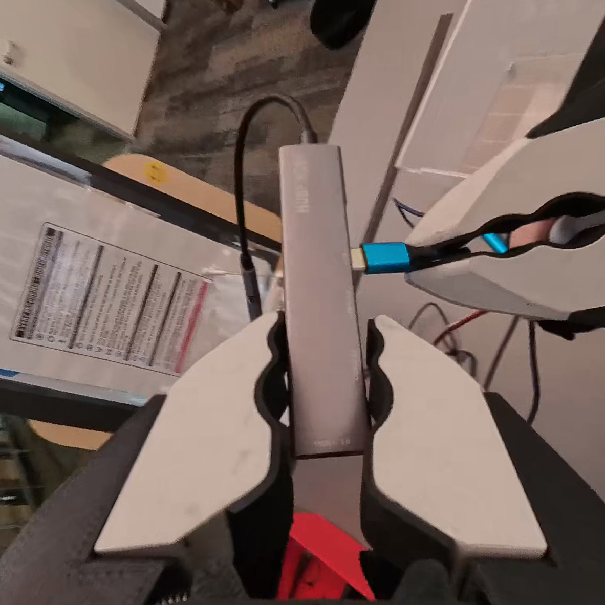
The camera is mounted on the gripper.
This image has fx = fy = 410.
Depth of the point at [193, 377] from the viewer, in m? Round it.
0.10 m
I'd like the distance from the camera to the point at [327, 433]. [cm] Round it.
11 cm
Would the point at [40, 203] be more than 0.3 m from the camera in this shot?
Yes
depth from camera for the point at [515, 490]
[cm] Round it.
7 cm
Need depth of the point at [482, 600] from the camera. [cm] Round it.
5 cm
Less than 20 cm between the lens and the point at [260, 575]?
No
